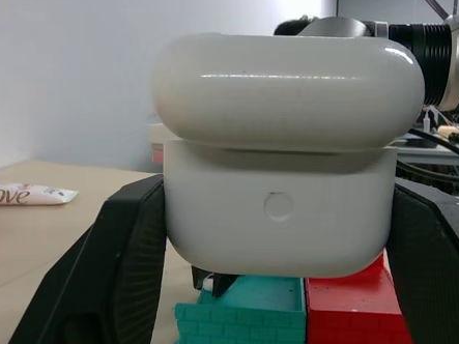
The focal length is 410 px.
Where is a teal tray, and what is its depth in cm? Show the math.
Location: (251, 326)
Endpoints: (176, 318), (305, 324)
Apparent size = sqrt((305 - 176)^2 + (324 - 318)^2) = 129 px
Real size: about 7.3 cm
Distance from the camera = focal length * real size / apparent size = 410 * 7.3 / 129 = 23.2 cm
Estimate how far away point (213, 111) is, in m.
0.074
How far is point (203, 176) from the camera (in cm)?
8.6
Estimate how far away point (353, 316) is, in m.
0.219
